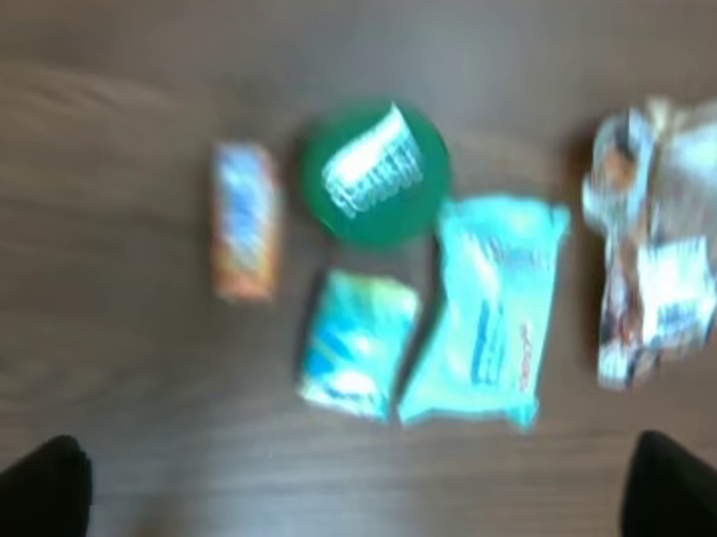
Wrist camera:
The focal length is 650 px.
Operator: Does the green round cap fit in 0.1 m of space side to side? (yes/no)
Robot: yes
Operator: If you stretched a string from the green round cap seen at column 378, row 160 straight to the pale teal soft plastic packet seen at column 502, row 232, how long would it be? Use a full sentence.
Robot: The segment joining the green round cap seen at column 378, row 160 and the pale teal soft plastic packet seen at column 502, row 232 has a length of 0.111 m.
